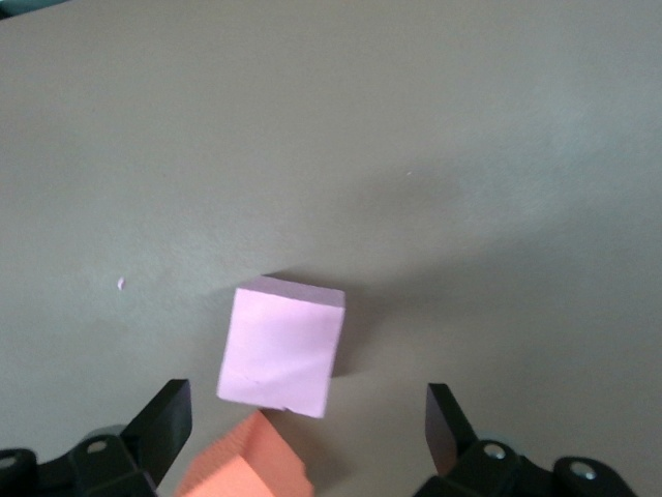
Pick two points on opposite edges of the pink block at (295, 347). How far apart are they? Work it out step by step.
Physical size: about 6.0 cm
Edge pixels: (227, 334), (335, 355)
Size in pixels = sqrt((335 - 227)^2 + (355 - 334)^2) = 110 px
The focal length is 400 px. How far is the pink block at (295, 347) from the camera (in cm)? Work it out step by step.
Depth = focal length * physical size / size in pixels = 400 * 6.0 / 110 = 21.8 cm
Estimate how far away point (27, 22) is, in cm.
27.0
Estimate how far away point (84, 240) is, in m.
0.276
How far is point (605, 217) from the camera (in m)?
0.272
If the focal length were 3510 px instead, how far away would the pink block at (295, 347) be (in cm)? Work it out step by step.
Depth = focal length * physical size / size in pixels = 3510 * 6.0 / 110 = 191.5 cm
